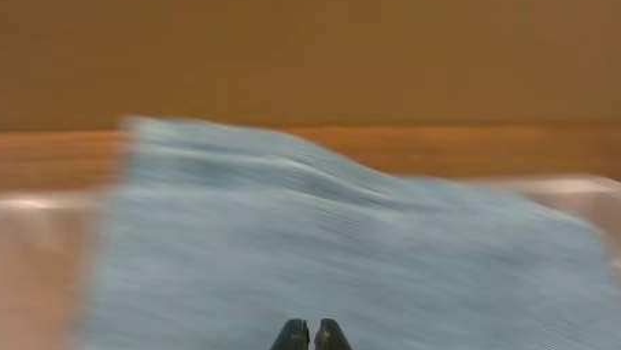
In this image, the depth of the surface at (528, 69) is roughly 36.3 cm.
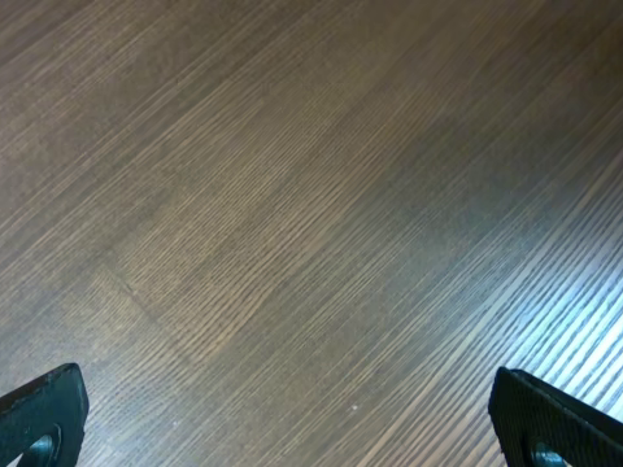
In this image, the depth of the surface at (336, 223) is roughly 30.7 cm.
